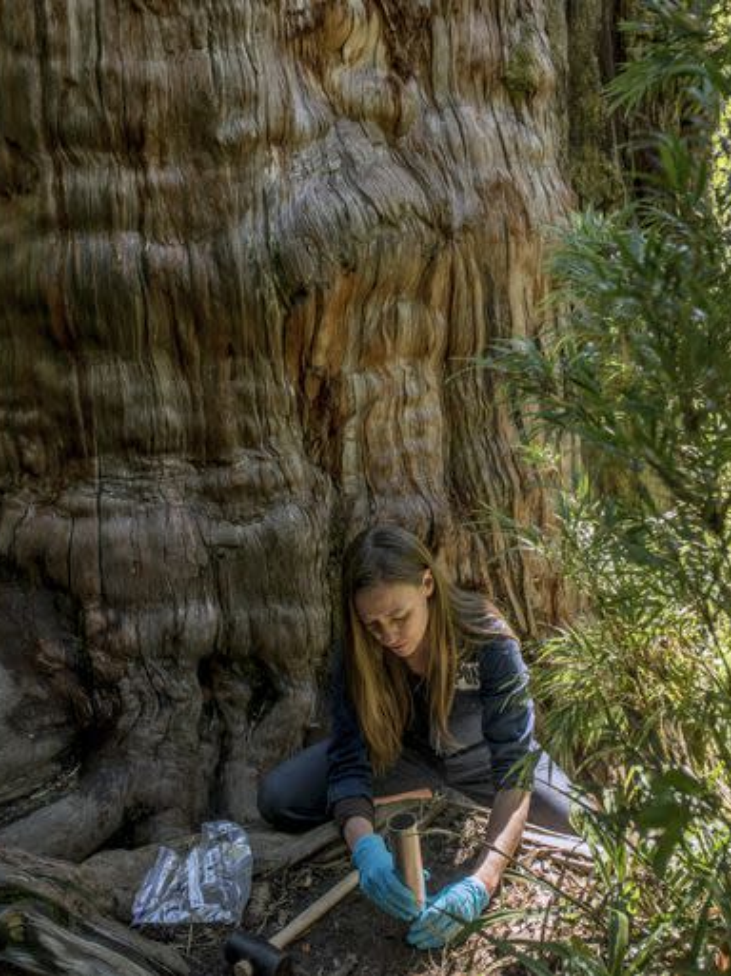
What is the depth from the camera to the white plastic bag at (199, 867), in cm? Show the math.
Edge pixels: (136, 890), (251, 890)
Physical span across the view ≈ 30.3 cm
Apparent span = 251 - 136 = 115 px
Focal length ≈ 1130 px
Depth = focal length × physical span / apparent span = 1130 × 30.3 / 115 = 297.7 cm
